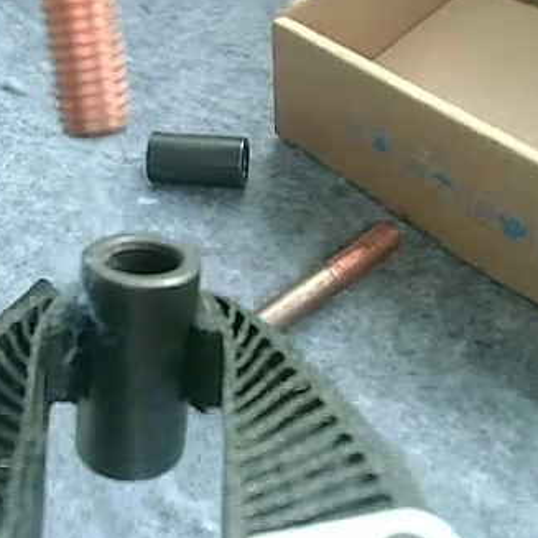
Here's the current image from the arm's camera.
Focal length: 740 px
Width across the spare sleeve at [199, 160], please. Answer: 1.8 cm.
between the dark sleeve at [134, 371] and the spare sleeve at [199, 160] which is further from camera Answer: The spare sleeve.
How long is the spare sleeve at [199, 160], as best you can tell? Answer: 3.5 cm.
